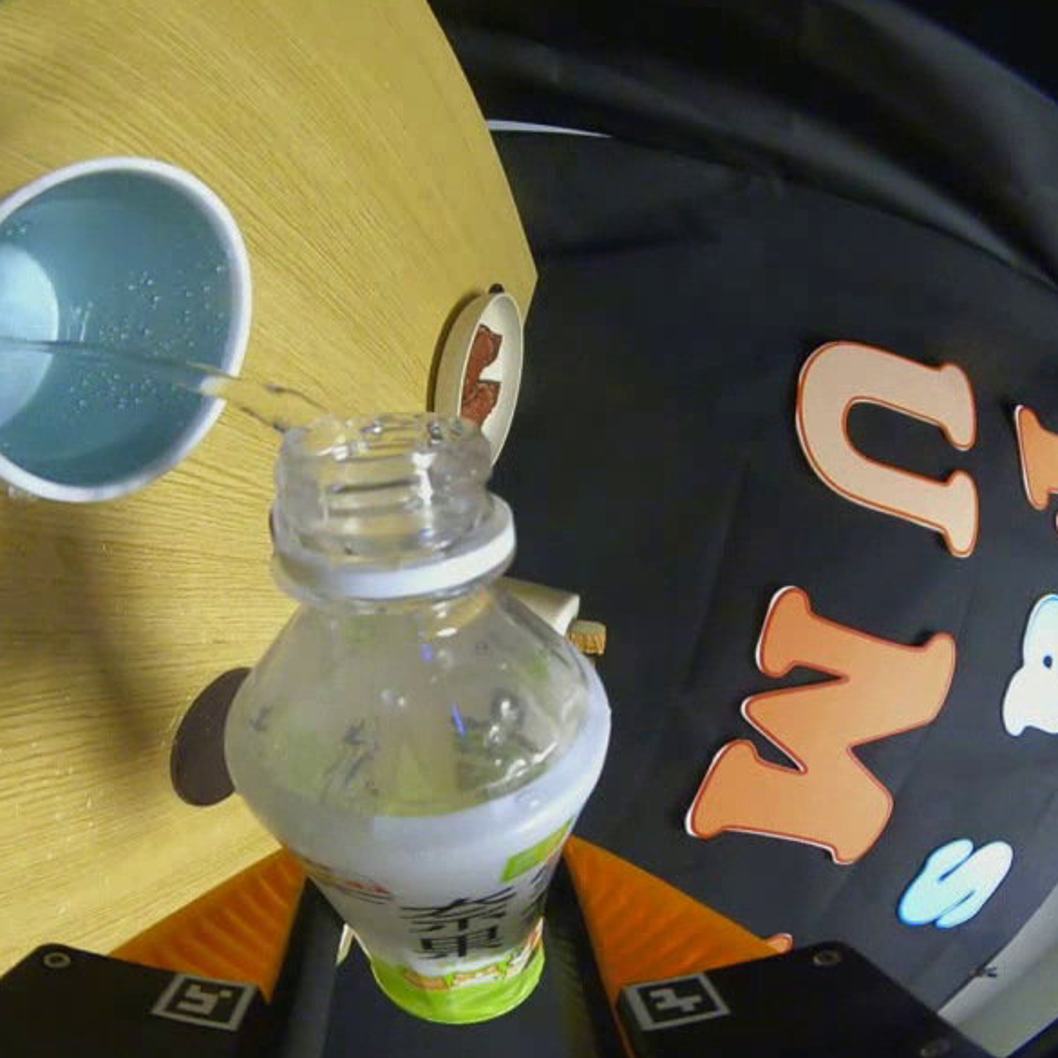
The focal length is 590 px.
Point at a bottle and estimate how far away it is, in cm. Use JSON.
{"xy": [420, 709], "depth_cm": 8.2}
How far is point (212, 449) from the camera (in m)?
0.292
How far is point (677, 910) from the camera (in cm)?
9.9
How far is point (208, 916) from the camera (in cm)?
9.8
